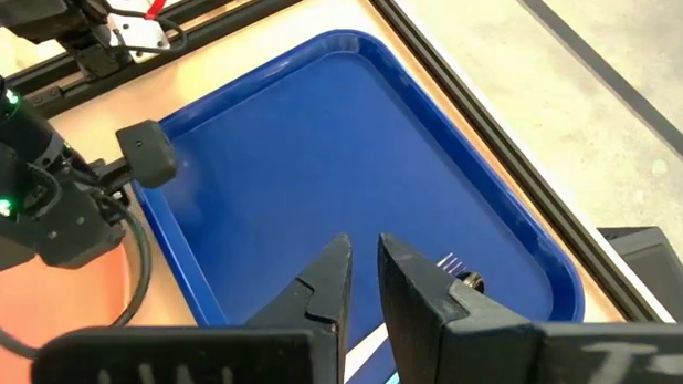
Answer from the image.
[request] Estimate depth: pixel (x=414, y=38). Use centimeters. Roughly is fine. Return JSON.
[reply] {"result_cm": 51}
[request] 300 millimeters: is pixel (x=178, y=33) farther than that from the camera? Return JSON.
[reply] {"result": true}
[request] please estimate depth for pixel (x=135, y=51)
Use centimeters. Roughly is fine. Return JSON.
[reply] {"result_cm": 49}
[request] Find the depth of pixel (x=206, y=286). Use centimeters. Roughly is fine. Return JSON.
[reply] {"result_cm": 39}
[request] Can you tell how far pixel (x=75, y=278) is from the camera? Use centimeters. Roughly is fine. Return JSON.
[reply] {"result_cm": 42}
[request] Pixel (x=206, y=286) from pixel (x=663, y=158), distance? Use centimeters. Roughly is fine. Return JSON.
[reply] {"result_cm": 192}
